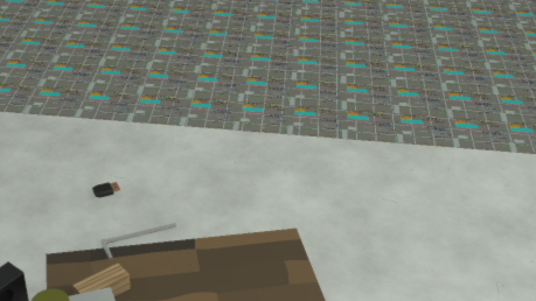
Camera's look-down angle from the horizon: 35°
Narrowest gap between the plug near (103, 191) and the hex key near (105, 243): 3.0 in
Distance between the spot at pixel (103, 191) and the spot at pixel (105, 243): 3.5 in
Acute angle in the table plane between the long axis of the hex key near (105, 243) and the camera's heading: 63°
